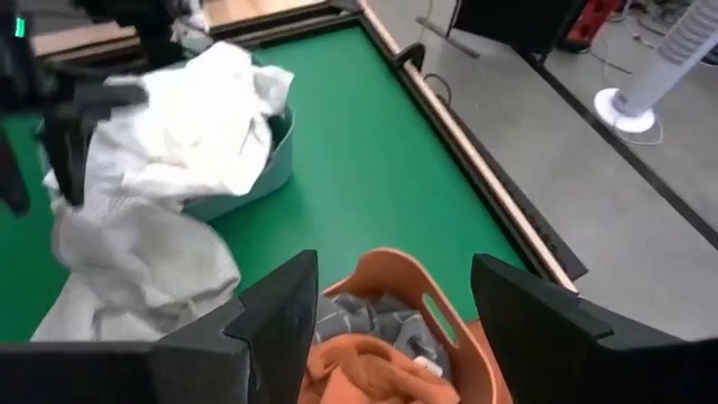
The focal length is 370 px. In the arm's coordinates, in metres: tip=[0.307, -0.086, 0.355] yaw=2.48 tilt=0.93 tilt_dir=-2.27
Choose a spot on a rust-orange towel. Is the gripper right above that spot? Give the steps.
Rust-orange towel: at (360, 372)
Where the gripper would land: (363, 379)
Error right in the picture ≈ -0.002 m
Error up in the picture ≈ 0.006 m
Picture right, in the arm's axes = (cos(yaw), sin(yaw)) = (cos(2.48), sin(2.48)) = (-0.789, 0.614)
Picture up, in the arm's axes = (-sin(yaw), cos(yaw)) = (-0.614, -0.789)
Move = error right × picture right + error up × picture up = -0.002 × (-0.789, 0.614) + 0.006 × (-0.614, -0.789) = (-0.002, -0.006) m
Target = tip + move = (0.307, -0.086) + (-0.002, -0.006) = (0.305, -0.092) m
Distance to move = √((-0.002)² + (-0.006)²) = 0.006 m
Lined up (within 0.02 m)? 0.006 < 0.02, so yes
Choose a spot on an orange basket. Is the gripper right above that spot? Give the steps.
Orange basket: at (389, 273)
Where the gripper would land: (363, 379)
Error right in the picture ≈ 0.029 m
Error up in the picture ≈ 0.108 m
Picture right, in the arm's axes = (cos(yaw), sin(yaw)) = (cos(2.48), sin(2.48)) = (-0.789, 0.614)
Picture up, in the arm's axes = (-sin(yaw), cos(yaw)) = (-0.614, -0.789)
Move = error right × picture right + error up × picture up = 0.029 × (-0.789, 0.614) + 0.108 × (-0.614, -0.789) = (-0.089, -0.067) m
Target = tip + move = (0.307, -0.086) + (-0.089, -0.067) = (0.218, -0.153) m
Distance to move = √((-0.089)² + (-0.067)²) = 0.111 m
Lined up (within 0.02 m)? 0.111 ≥ 0.02, so no
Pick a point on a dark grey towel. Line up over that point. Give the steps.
Dark grey towel: at (383, 319)
Where the gripper would land: (363, 379)
Error right in the picture ≈ 0.022 m
Error up in the picture ≈ 0.061 m
Picture right, in the arm's axes = (cos(yaw), sin(yaw)) = (cos(2.48), sin(2.48)) = (-0.789, 0.614)
Picture up, in the arm's axes = (-sin(yaw), cos(yaw)) = (-0.614, -0.789)
Move = error right × picture right + error up × picture up = 0.022 × (-0.789, 0.614) + 0.061 × (-0.614, -0.789) = (-0.055, -0.035) m
Target = tip + move = (0.307, -0.086) + (-0.055, -0.035) = (0.252, -0.121) m
Distance to move = √((-0.055)² + (-0.035)²) = 0.065 m
Already lined up (within 0.02 m)? 0.065 ≥ 0.02, so no
